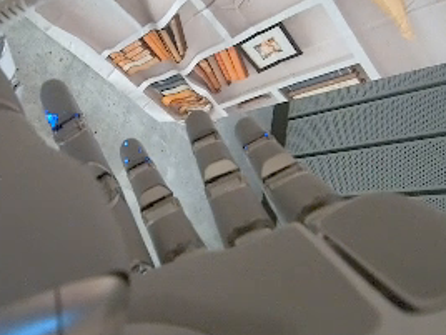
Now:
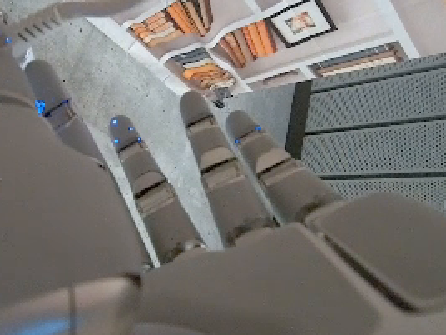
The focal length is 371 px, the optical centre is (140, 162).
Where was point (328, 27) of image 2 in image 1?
[294, 52]
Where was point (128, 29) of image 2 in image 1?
[108, 57]
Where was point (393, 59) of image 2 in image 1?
[356, 80]
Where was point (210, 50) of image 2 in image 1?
[186, 77]
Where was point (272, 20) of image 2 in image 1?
[241, 47]
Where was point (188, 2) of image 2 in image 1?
[163, 30]
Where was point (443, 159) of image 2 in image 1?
[415, 178]
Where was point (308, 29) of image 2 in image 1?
[276, 54]
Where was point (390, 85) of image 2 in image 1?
[361, 110]
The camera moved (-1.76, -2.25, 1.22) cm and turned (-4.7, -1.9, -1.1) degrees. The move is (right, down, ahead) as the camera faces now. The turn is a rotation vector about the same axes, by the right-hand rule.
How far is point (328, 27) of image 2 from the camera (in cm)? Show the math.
Same point in image 1: (294, 52)
Lens distortion: small, but non-square pixels can throw off triangulation
Depth by eye ≈ 70.3 cm
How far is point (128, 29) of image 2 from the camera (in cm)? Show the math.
Same point in image 1: (108, 57)
Lens distortion: small, but non-square pixels can throw off triangulation
Depth by eye ≈ 92.6 cm
